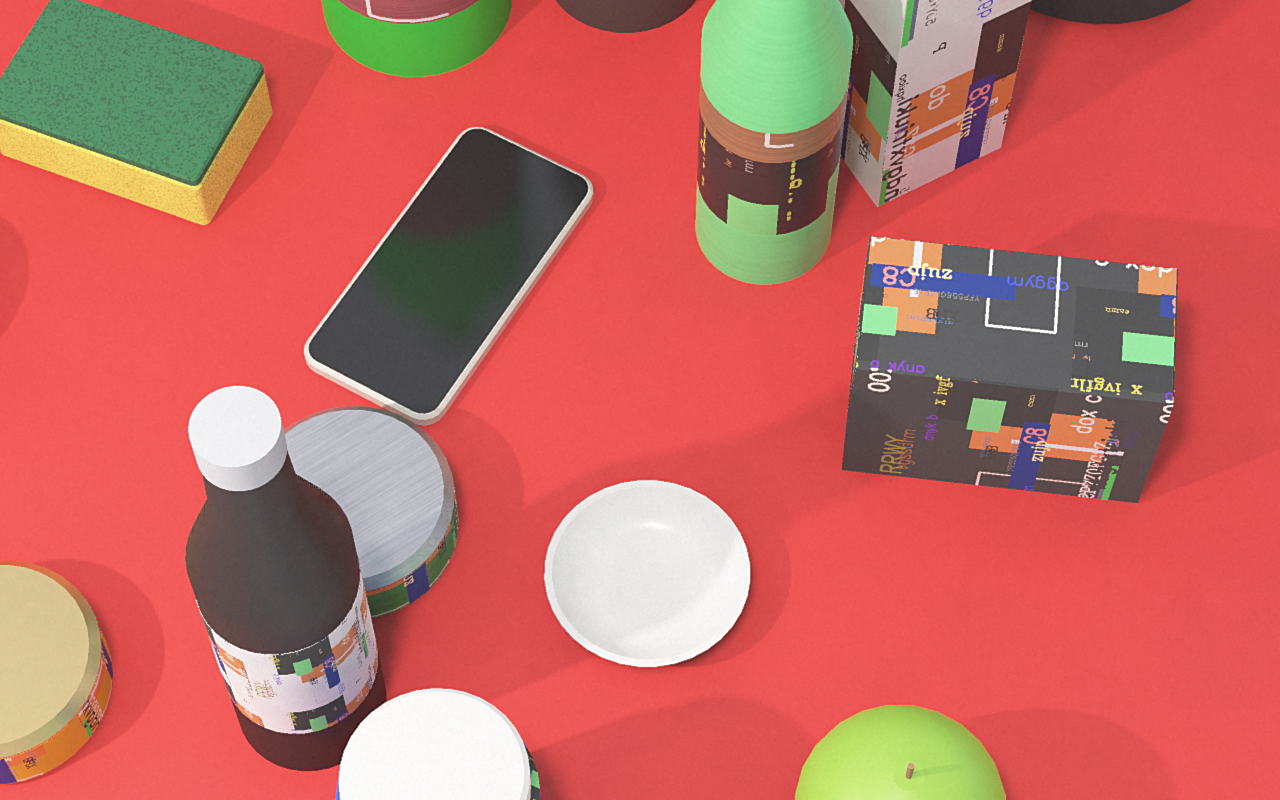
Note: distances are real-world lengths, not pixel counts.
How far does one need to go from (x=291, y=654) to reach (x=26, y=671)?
5.54 inches

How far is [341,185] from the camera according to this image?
46.75 inches

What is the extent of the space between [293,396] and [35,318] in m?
0.121

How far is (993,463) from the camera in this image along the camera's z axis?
1095mm

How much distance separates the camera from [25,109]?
3.811 ft

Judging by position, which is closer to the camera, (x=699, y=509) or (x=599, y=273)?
(x=699, y=509)

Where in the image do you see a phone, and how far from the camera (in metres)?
[449, 275], 1.155 metres

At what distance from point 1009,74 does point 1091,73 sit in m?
0.087

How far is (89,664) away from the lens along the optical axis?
1038 mm

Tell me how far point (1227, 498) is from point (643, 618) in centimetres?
25.0

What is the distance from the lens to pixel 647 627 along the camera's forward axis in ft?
3.539

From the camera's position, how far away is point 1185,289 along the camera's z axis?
1.161m

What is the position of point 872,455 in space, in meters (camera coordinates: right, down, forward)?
(0.096, 0.023, 1.102)

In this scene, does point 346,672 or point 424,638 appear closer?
point 346,672

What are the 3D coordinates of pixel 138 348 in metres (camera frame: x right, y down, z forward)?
(-0.216, -0.022, 1.147)

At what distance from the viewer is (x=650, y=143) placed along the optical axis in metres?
1.198

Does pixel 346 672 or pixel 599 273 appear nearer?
pixel 346 672

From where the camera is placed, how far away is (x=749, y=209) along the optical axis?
111.2cm

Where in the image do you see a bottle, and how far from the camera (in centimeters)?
(279, 588), 92.1 centimeters
